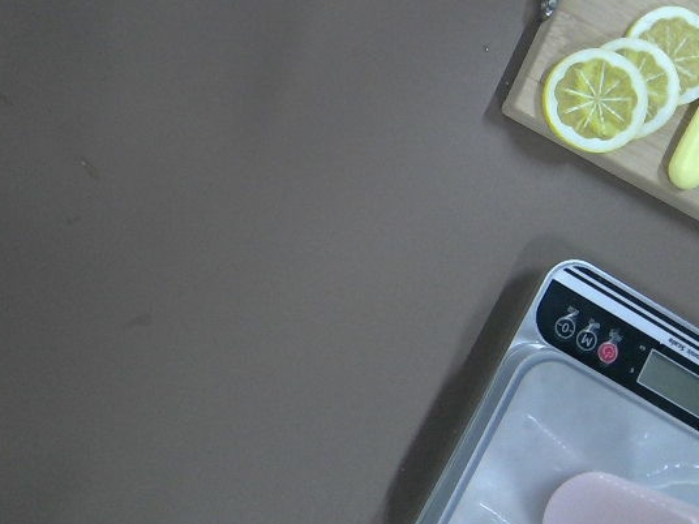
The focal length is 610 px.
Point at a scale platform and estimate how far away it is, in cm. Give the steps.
Location: (590, 398)
Opposite edges: (556, 267), (556, 502)
Span in pixels = 502 - 267 = 235 px
Real span ~ 12.2 cm
Depth = focal length * real span / span in pixels = 610 * 12.2 / 235 = 31.7 cm
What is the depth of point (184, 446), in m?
0.337
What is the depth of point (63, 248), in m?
0.333
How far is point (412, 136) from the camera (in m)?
0.353
